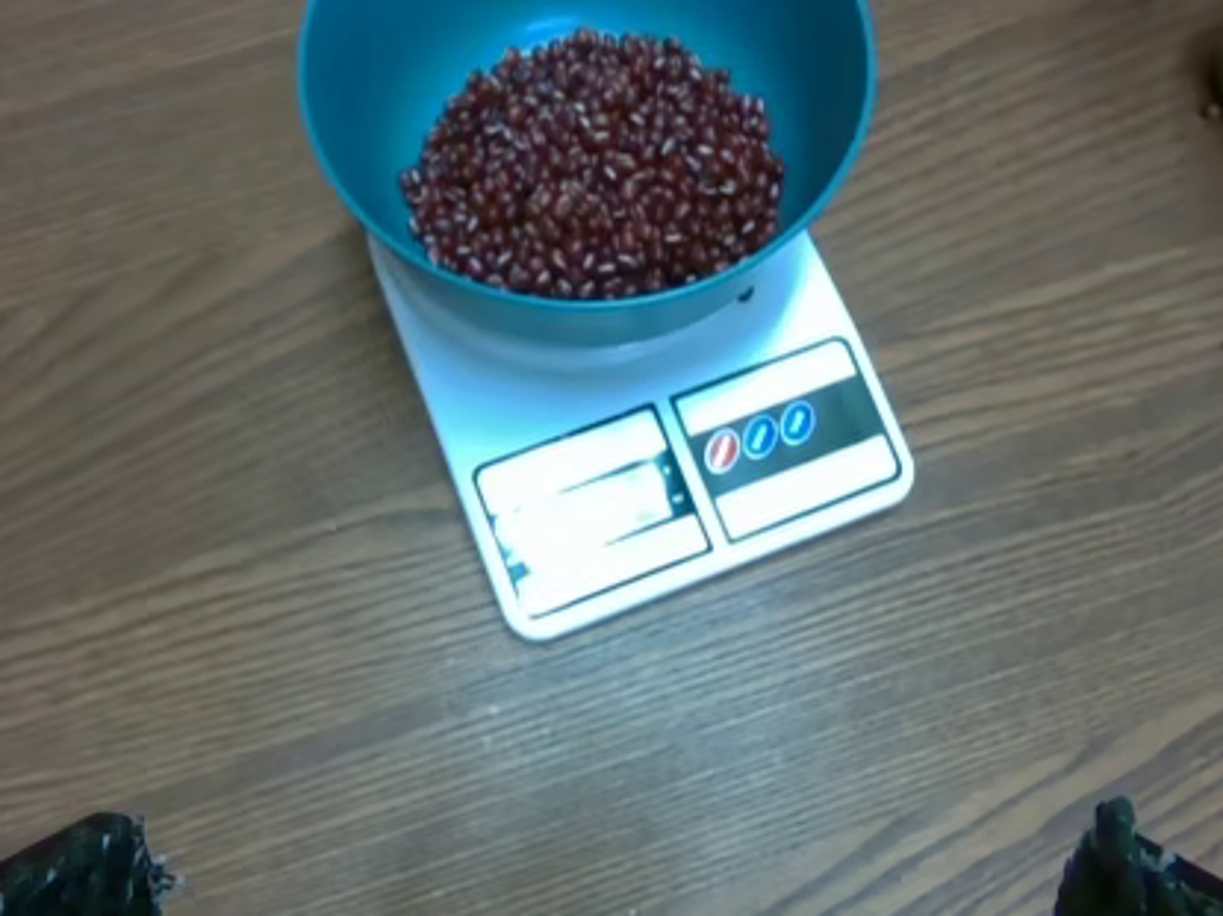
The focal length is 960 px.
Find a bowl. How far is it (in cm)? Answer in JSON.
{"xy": [393, 54], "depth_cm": 31.2}
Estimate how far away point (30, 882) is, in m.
0.076
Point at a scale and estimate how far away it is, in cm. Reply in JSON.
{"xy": [661, 458], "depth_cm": 33.1}
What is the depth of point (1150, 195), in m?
0.386
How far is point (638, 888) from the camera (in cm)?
31.2
